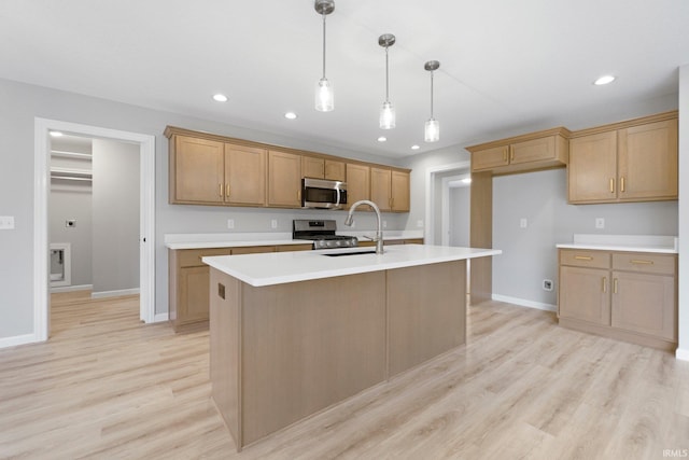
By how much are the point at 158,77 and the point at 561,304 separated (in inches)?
179

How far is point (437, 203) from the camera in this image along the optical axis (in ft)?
18.0

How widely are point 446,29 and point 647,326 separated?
309 cm

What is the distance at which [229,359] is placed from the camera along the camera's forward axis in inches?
62.6

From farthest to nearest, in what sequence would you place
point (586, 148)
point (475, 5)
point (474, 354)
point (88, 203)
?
point (88, 203)
point (586, 148)
point (474, 354)
point (475, 5)

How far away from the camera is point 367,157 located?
18.0ft

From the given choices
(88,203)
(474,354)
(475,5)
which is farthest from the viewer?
(88,203)

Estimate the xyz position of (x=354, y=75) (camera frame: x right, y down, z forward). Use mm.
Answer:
(90, -1349, 2701)

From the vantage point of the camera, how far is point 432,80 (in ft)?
9.04

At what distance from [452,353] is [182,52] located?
322 centimetres

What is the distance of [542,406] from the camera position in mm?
1855

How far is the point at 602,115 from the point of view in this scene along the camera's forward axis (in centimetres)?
338

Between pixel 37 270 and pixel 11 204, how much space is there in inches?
25.0

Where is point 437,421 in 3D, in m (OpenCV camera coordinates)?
(0.52, 1.07, 1.71)

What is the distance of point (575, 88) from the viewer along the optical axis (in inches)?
115

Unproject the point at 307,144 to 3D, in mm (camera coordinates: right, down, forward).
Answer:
(-566, -1296, 4695)

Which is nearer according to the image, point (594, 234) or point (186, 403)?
point (186, 403)

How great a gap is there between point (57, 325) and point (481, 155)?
5293mm

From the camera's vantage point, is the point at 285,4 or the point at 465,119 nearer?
the point at 285,4

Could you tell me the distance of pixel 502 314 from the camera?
3758 millimetres

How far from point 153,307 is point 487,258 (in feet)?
14.2

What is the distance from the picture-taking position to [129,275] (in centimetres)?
489

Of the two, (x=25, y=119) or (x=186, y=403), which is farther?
(x=25, y=119)
